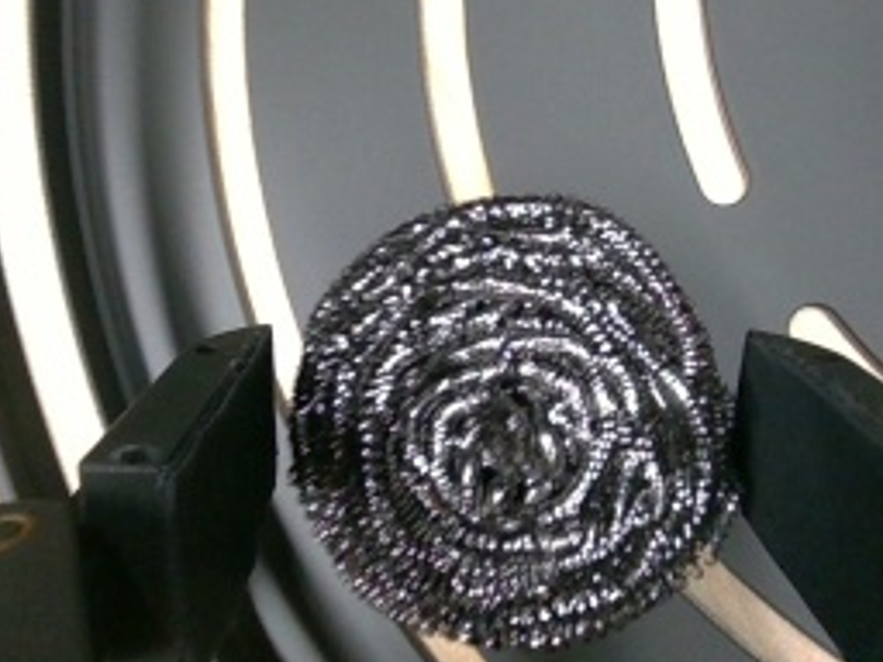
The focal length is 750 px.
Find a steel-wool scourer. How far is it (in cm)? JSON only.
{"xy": [512, 425], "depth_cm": 7.8}
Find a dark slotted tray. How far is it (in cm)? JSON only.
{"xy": [819, 115], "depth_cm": 12.0}
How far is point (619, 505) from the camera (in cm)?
7.7
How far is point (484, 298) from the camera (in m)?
0.079
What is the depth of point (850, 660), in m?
0.072
